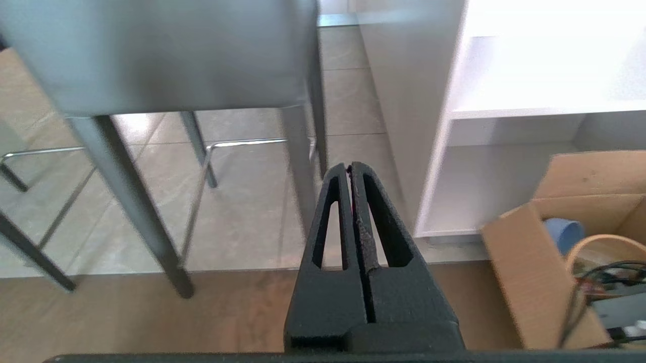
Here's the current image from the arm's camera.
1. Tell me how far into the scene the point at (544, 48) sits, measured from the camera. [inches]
about 27.1 in
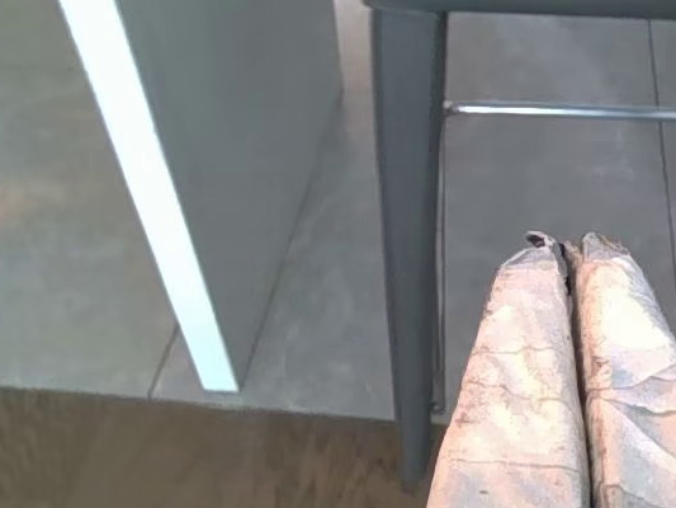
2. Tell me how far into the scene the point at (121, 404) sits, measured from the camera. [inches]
about 36.8 in
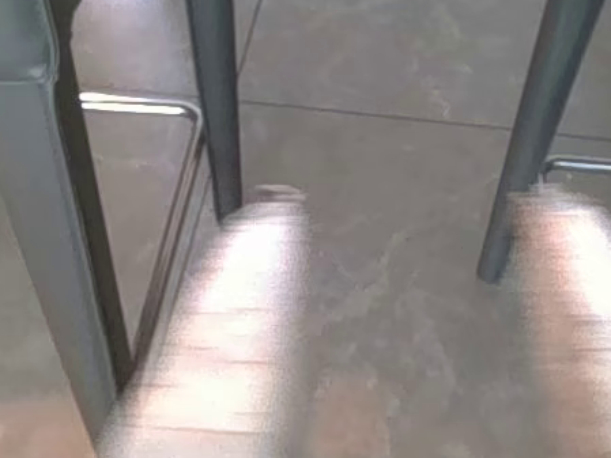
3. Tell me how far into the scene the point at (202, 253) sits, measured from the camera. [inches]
about 41.5 in
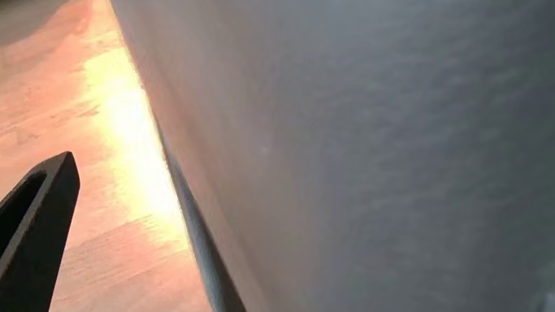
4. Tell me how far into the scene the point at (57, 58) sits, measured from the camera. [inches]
about 57.8 in
